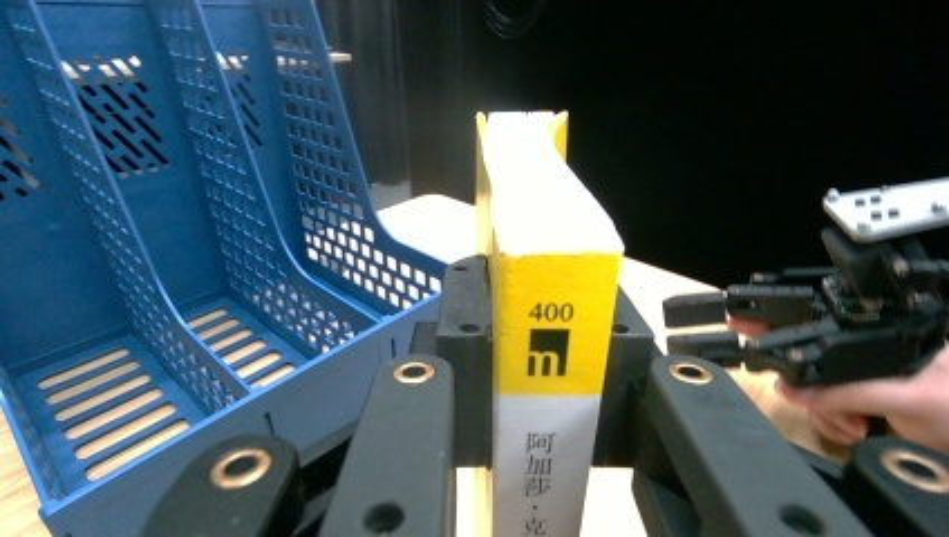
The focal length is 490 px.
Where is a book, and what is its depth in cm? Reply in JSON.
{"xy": [549, 238], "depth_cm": 6.8}
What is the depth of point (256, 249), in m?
0.385
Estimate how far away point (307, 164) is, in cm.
44.1
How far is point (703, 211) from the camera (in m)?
1.027
